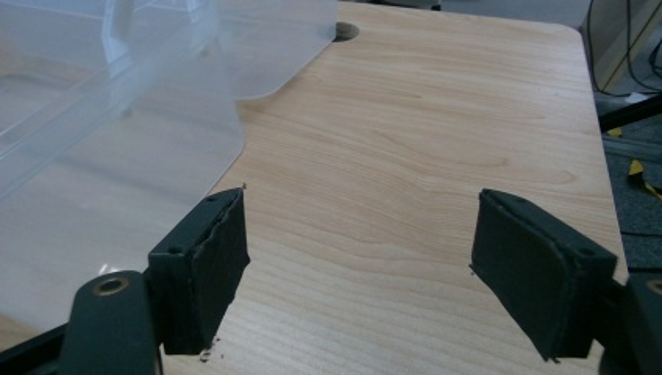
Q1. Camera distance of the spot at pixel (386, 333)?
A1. 16.4 centimeters.

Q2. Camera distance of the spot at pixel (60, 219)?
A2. 22.1 centimeters.

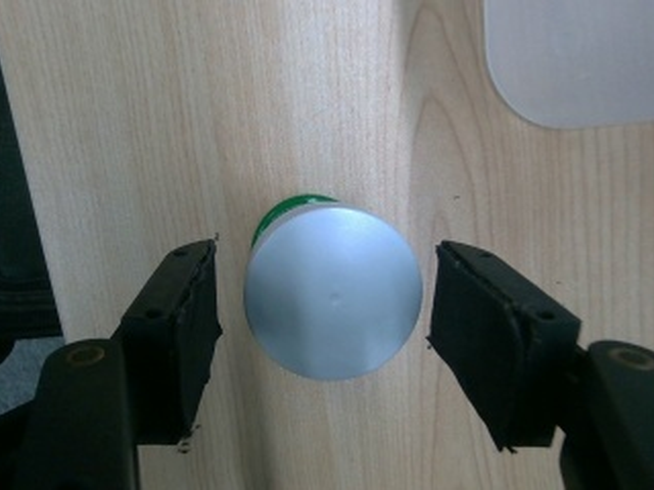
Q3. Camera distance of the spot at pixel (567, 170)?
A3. 15.9 centimeters.

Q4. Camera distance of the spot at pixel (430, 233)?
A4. 15.6 centimeters.

